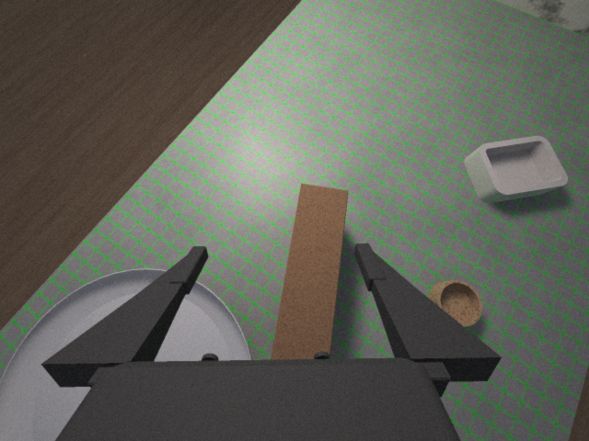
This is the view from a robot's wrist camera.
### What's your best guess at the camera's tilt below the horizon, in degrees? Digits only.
74

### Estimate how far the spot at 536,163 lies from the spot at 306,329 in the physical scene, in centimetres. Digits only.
37.0

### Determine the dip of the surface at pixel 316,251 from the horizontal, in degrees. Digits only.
0

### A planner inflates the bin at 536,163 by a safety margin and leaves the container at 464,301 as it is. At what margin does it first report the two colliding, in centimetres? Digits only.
11.7

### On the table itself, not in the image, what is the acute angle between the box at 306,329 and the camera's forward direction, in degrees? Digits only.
9

